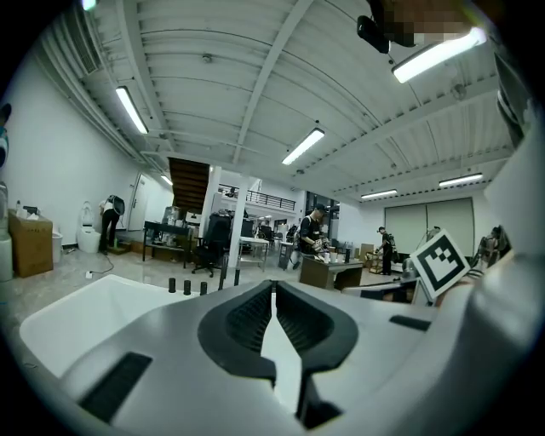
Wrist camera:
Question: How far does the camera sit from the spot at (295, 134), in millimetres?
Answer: The camera is 2246 mm from the spot at (295, 134).

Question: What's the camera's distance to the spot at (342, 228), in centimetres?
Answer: Roughly 563.0 cm.

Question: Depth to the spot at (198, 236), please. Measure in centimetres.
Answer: The depth is 320.7 cm.

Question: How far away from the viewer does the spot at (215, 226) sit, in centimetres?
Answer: It's roughly 295.1 cm from the lens.

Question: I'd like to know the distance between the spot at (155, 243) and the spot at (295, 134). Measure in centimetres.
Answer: The distance is about 397.7 cm.

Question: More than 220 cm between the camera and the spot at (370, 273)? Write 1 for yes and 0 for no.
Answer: 1

